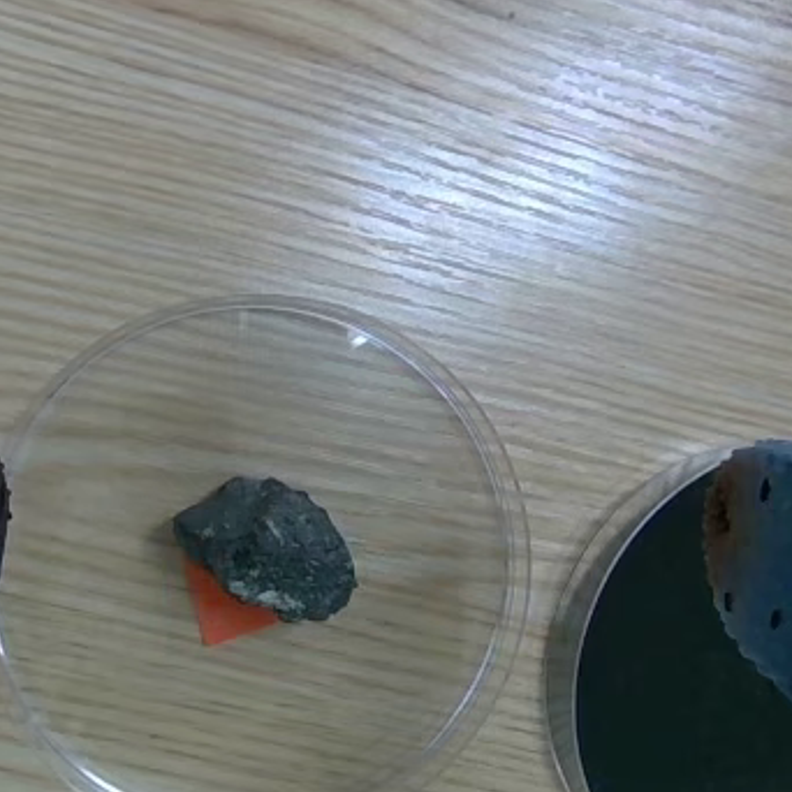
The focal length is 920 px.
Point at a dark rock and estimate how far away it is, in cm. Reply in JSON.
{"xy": [265, 540], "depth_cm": 15.3}
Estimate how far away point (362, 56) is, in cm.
16.6
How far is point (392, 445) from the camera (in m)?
0.168
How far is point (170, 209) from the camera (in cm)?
16.2
